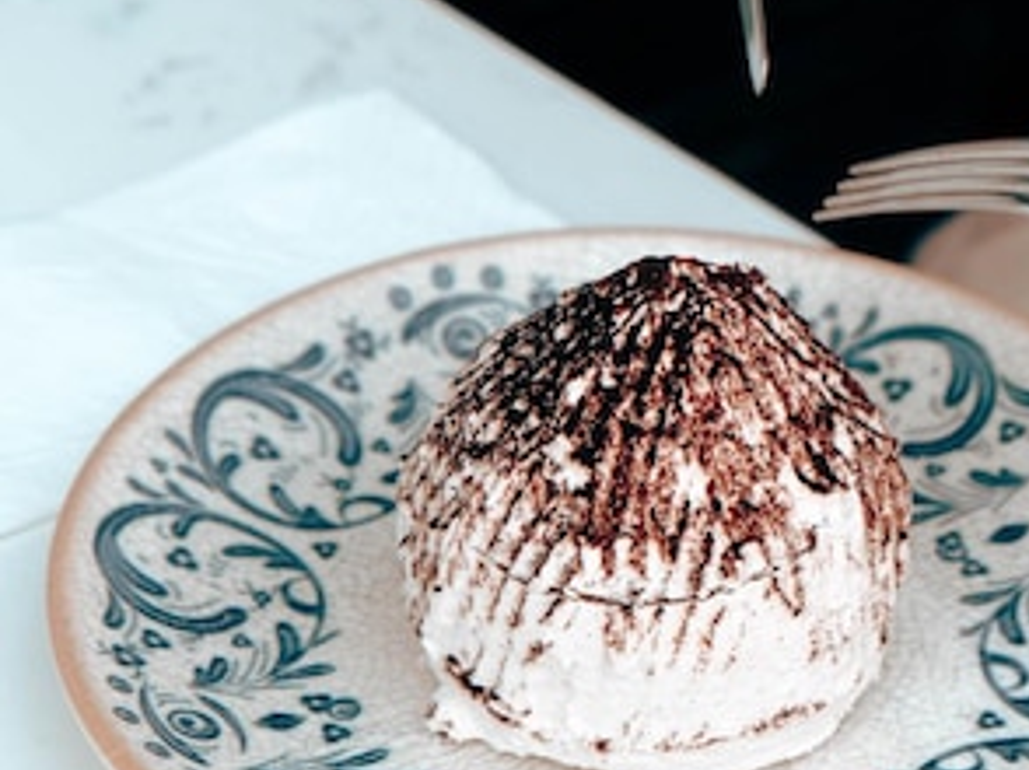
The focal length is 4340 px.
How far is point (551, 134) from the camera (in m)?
0.963
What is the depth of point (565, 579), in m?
0.755
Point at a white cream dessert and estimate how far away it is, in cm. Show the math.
Pixel: (652, 530)
Endpoints: (533, 754), (778, 299)
Size in pixels = sqrt((778 - 533)^2 + (754 - 299)^2) = 517 px
Real size: about 9.1 cm
Distance from the camera = focal length * real size / size in pixels = 4340 * 9.1 / 517 = 76.4 cm
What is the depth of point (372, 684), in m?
0.785
